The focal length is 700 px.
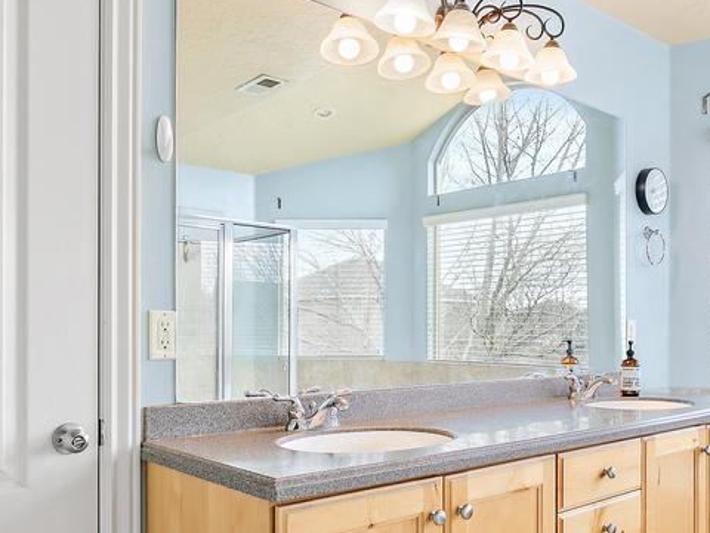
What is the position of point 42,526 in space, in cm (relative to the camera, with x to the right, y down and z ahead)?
(-65, 55, 147)

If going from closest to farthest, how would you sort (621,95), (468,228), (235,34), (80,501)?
(80,501) < (235,34) < (468,228) < (621,95)

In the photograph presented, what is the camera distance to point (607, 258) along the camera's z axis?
2837 millimetres

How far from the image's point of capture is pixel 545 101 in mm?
2669

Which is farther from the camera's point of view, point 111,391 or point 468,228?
point 468,228

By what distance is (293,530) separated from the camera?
1.18m

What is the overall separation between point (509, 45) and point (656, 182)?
3.89 ft

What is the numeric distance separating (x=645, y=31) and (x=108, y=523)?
9.76 ft

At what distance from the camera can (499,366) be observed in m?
2.40

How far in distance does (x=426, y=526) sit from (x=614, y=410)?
1122mm

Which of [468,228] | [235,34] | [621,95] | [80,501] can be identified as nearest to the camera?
[80,501]

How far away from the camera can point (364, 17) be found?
2.13 meters

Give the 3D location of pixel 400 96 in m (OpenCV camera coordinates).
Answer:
(0.15, -0.52, 2.25)

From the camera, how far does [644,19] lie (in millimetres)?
3082

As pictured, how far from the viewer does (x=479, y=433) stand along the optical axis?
1.70 m

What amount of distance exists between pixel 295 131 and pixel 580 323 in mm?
1418

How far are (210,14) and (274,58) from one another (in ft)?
0.67

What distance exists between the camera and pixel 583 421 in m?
1.93

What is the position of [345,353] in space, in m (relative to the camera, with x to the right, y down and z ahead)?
(-0.02, 0.26, 2.01)

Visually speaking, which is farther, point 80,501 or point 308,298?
point 308,298

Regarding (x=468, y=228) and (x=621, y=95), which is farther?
(x=621, y=95)

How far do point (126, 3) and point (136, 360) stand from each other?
795 millimetres

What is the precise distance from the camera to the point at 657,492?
6.35ft
